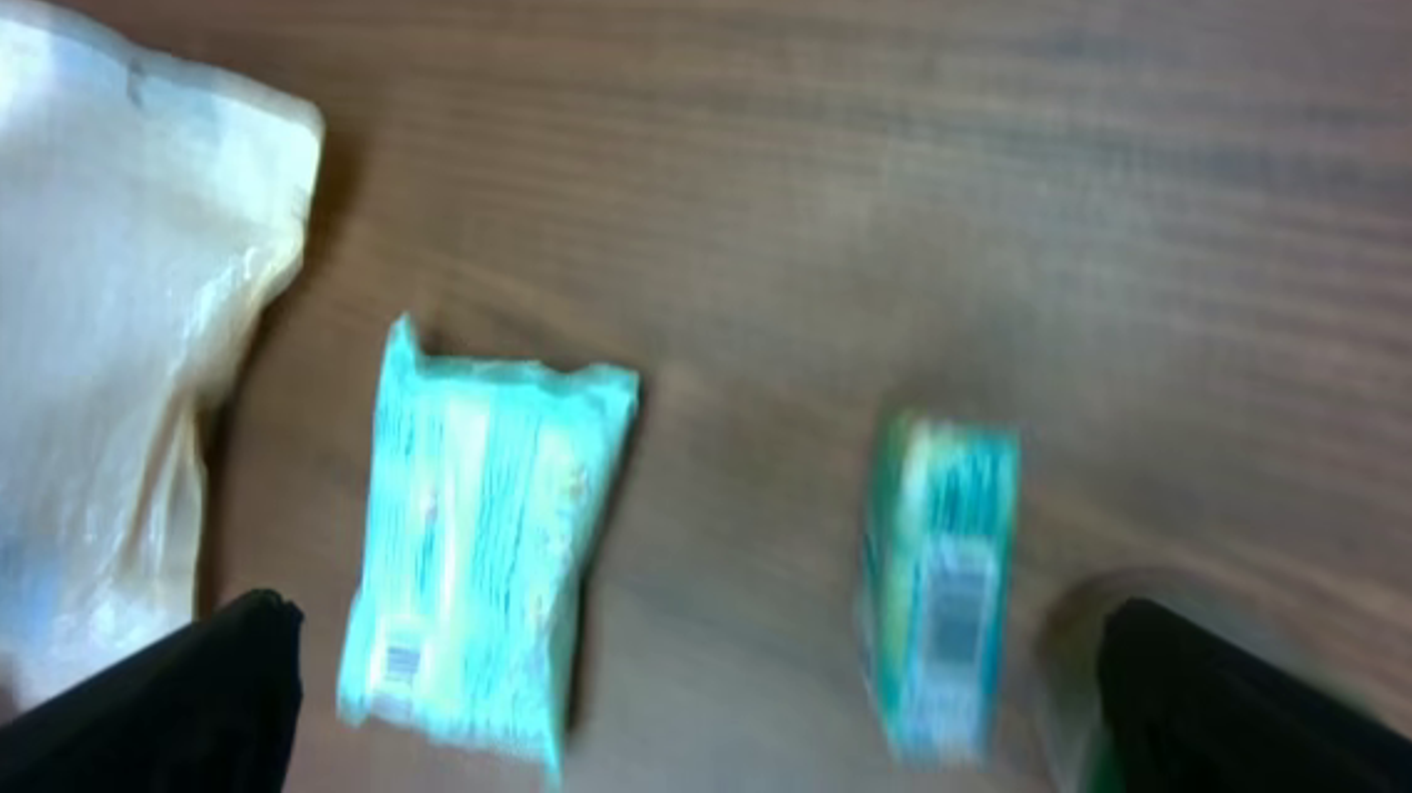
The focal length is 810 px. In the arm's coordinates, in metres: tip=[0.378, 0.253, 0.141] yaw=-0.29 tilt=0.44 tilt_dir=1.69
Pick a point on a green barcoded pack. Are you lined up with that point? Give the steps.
Green barcoded pack: at (940, 505)
Where the gripper would land: (814, 448)
Offset right in the image: about 0.032 m
Offset up in the image: about -0.004 m
Image right, in the arm's axes = (cos(yaw), sin(yaw)) = (cos(-0.29), sin(-0.29)) = (0.958, -0.286)
Image up, in the arm's axes = (-sin(yaw), cos(yaw)) = (0.286, 0.958)
Move = offset right * image right + offset up * image up = 0.032 * (0.958, -0.286) + (-0.004) * (0.286, 0.958) = (0.030, -0.013) m
Target = tip + move = (0.378, 0.253) + (0.030, -0.013) = (0.408, 0.240) m
Length of the move = sqrt(0.030^2 + (-0.013)^2) = 0.033 m
Lined up (within 0.02 m)? 0.033 >= 0.02, so no
